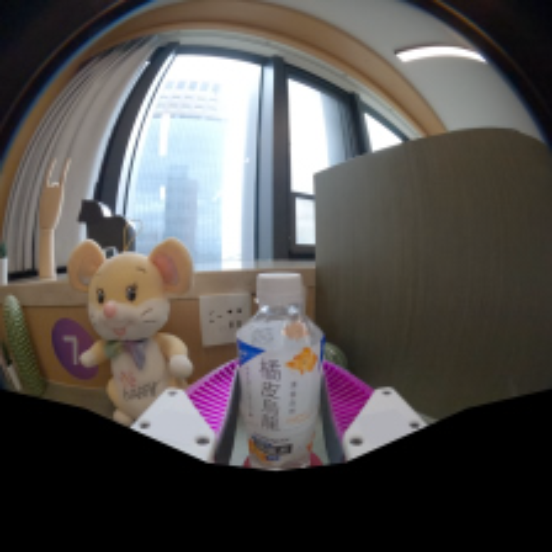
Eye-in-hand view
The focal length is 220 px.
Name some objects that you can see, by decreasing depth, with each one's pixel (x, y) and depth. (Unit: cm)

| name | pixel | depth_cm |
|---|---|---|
| white power outlet | [220, 316] | 34.5 |
| green cactus | [333, 353] | 31.2 |
| black horse figurine | [109, 230] | 29.3 |
| plush mouse toy | [129, 309] | 19.4 |

